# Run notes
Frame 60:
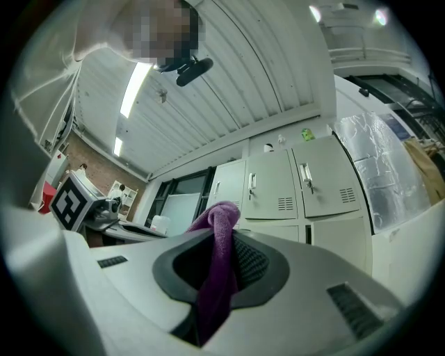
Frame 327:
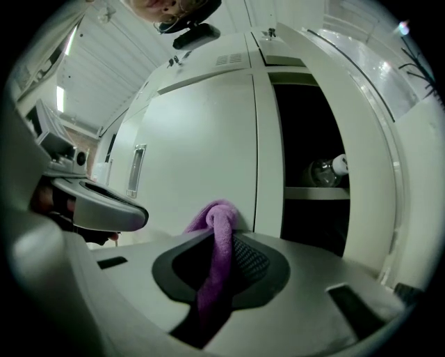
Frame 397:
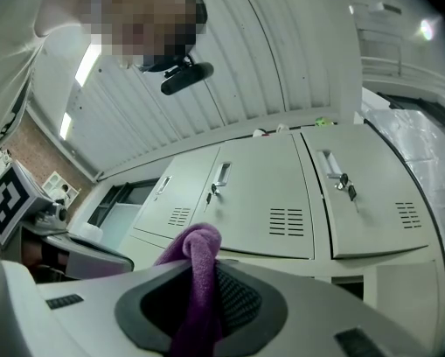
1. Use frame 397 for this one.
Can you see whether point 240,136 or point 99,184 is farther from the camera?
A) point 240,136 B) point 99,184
B
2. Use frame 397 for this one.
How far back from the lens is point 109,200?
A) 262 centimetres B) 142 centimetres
A
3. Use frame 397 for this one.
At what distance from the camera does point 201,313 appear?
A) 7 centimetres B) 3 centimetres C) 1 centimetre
A
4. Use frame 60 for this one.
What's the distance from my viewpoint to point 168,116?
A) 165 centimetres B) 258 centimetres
A
